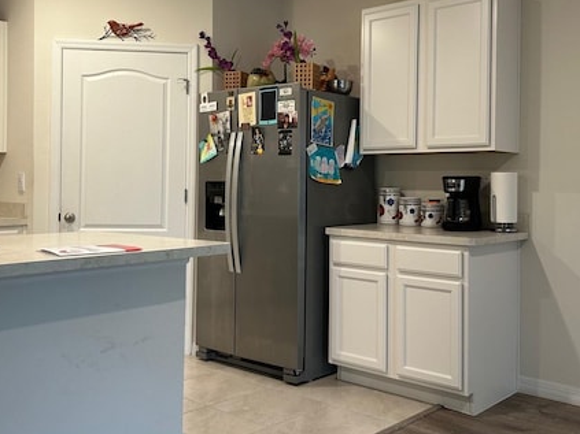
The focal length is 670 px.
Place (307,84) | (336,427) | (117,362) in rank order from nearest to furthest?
1. (117,362)
2. (336,427)
3. (307,84)

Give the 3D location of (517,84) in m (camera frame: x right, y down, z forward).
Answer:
(1.24, -0.72, 3.57)

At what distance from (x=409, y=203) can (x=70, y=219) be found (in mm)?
2112

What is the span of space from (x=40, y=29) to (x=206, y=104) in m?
1.18

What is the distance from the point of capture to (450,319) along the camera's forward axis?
3286mm

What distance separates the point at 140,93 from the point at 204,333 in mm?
1581

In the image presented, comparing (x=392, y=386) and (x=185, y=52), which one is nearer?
(x=392, y=386)

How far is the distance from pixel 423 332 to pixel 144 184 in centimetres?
202

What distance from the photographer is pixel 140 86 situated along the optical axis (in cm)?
433

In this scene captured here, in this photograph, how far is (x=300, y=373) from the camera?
3.79m

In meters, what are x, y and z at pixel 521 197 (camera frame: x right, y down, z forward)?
(1.27, -0.10, 3.62)

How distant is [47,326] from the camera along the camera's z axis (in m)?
2.35

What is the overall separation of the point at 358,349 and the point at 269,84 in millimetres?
1635

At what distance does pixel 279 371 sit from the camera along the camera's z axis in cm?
394

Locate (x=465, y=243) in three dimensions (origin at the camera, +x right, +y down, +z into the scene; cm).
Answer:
(84, 12, 318)

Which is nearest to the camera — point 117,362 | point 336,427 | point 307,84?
point 117,362

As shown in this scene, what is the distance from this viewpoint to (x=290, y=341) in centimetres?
381

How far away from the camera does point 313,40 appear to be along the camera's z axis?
4634 mm

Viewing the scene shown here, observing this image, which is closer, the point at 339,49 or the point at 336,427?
the point at 336,427

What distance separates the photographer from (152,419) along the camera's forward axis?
268 cm

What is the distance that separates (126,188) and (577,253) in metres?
2.71

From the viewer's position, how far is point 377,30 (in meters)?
3.83

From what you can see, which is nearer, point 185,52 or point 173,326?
point 173,326
